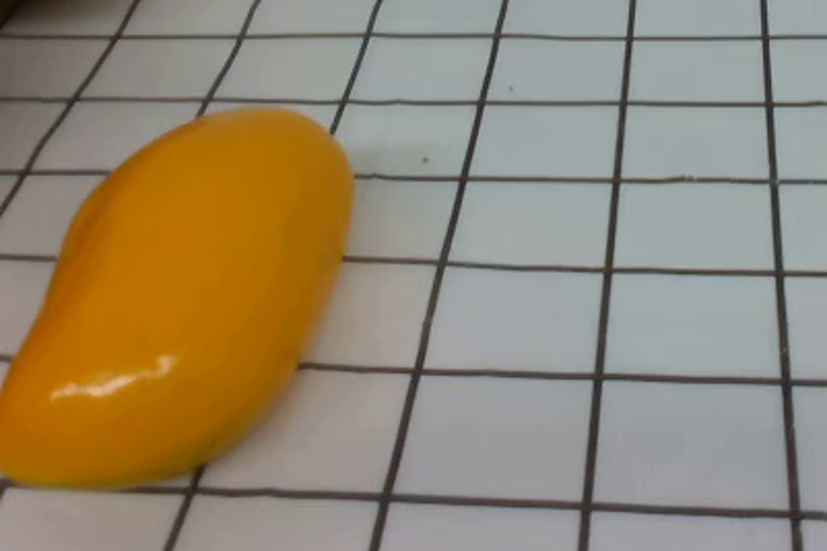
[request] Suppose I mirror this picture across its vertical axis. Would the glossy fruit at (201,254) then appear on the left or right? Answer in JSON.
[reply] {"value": "right"}
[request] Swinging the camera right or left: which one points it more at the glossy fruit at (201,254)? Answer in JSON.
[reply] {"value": "left"}
